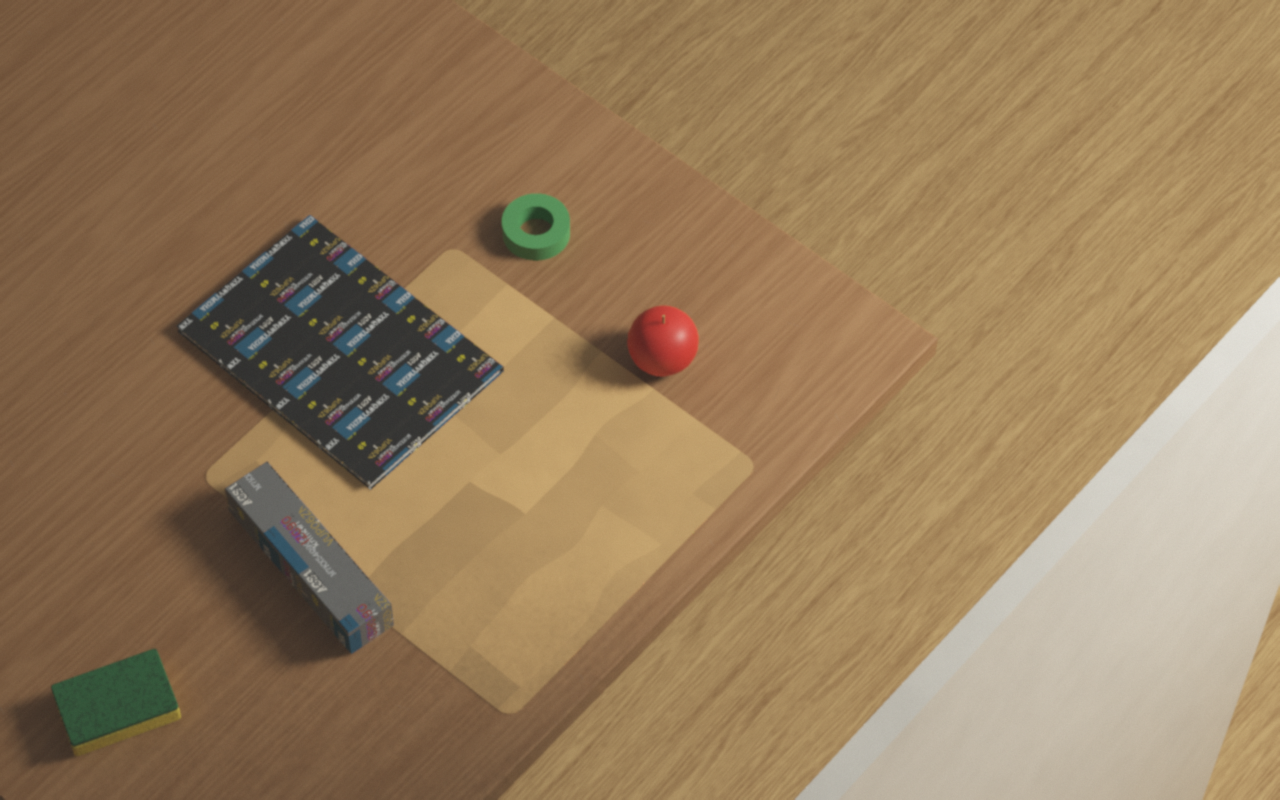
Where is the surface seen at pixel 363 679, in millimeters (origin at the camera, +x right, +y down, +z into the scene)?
(-227, 230, 2637)

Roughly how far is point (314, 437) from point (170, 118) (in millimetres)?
383

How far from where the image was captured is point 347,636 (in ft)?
8.613

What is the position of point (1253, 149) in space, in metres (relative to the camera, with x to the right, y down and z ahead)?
(0.764, -0.312, 3.995)

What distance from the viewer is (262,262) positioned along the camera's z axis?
2.850 metres

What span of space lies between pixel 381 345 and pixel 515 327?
119 mm

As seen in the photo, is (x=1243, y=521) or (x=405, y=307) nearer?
(x=1243, y=521)

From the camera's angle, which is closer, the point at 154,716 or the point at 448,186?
the point at 154,716

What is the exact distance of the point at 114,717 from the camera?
2.590 metres

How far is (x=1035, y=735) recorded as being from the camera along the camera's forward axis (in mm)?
2294

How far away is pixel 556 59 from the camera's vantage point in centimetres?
406.4

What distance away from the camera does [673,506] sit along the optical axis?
8.950 feet

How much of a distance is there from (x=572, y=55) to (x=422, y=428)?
1.393 meters

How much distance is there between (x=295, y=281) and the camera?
9.314 ft

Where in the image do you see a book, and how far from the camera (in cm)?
(340, 351), 279.9 cm

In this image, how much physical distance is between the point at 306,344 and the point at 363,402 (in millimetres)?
80

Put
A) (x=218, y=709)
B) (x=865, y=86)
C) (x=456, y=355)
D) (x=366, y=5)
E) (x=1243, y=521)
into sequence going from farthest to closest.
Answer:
(x=865, y=86) > (x=366, y=5) > (x=456, y=355) > (x=218, y=709) > (x=1243, y=521)

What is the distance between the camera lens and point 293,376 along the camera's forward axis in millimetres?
2785
